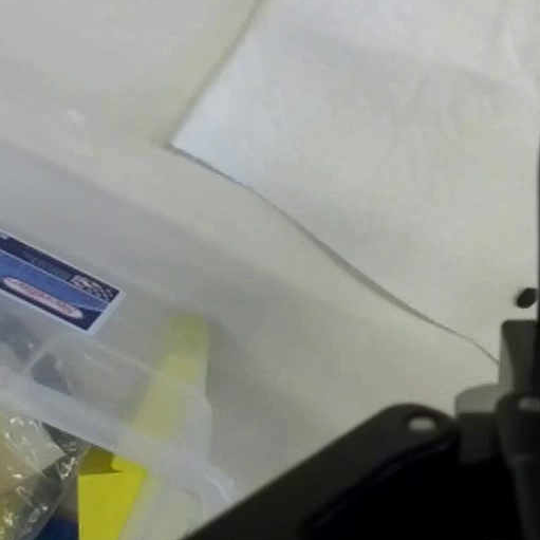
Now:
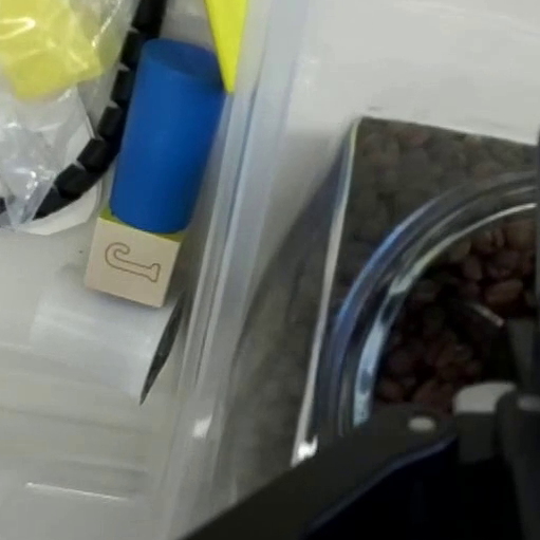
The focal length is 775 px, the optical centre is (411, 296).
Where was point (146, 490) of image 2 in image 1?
out of view
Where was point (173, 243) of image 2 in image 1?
out of view
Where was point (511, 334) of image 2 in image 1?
on the gripper
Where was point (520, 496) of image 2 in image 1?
on the gripper
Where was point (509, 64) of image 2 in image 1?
out of view
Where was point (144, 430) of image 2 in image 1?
out of view
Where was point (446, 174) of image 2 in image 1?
out of view
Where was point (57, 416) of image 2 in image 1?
out of view
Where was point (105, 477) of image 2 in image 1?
out of view
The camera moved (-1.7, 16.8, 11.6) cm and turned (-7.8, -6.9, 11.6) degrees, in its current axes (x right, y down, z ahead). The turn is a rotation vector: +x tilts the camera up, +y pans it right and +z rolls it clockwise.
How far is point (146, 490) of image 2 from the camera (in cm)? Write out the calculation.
Match in image 1: out of view, so can't triangulate
Estimated depth ~ 33.6 cm
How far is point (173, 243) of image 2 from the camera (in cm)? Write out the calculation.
Match in image 1: out of view, so can't triangulate
Estimated depth ~ 28.3 cm
